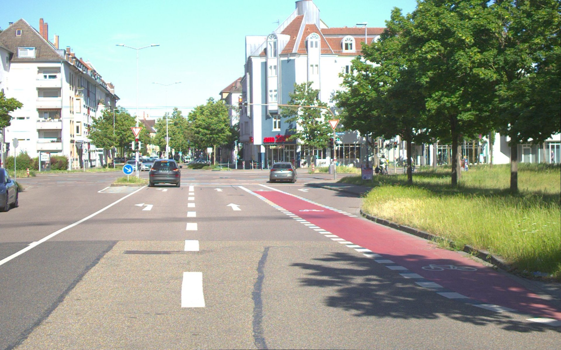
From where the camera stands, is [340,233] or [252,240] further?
[340,233]

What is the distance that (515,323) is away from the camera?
9.63 m

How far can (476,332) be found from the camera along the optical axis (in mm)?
9136

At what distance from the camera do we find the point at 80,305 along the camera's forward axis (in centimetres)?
1059

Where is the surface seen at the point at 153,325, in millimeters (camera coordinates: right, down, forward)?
(-1175, 1440, 9376)

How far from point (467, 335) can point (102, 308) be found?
376 cm

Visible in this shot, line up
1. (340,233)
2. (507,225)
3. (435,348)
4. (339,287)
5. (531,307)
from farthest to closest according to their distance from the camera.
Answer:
(340,233) > (507,225) > (339,287) > (531,307) > (435,348)

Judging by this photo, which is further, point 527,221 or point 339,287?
point 527,221

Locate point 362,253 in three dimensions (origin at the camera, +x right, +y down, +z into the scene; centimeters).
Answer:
(140, 136, 1672)

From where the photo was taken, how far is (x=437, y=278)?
521 inches

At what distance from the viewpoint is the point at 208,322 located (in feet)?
31.9

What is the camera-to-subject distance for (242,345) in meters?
8.38

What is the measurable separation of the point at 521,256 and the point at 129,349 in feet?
26.5

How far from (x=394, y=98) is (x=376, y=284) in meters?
33.0

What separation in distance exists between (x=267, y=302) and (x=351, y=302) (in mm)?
936

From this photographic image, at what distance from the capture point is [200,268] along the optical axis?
1435cm

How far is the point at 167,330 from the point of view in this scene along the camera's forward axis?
9144mm

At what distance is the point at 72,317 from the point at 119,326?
2.61 feet

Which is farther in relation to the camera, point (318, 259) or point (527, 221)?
point (527, 221)

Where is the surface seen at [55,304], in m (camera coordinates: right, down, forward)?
(-2.39, 1.42, 10.73)

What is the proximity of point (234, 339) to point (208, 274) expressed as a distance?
487 cm

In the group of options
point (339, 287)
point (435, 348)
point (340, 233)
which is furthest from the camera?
point (340, 233)

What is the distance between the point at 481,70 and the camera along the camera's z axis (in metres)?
37.4
